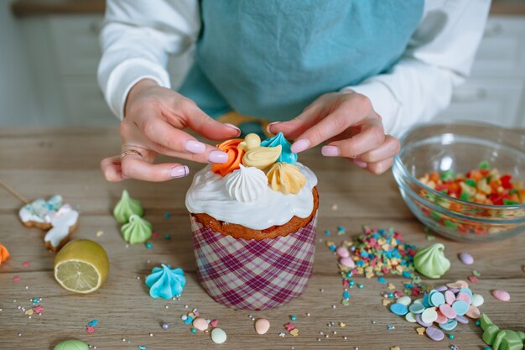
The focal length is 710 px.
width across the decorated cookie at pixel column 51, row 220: 6 cm
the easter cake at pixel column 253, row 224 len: 16 cm
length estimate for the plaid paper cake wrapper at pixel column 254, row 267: 11 cm
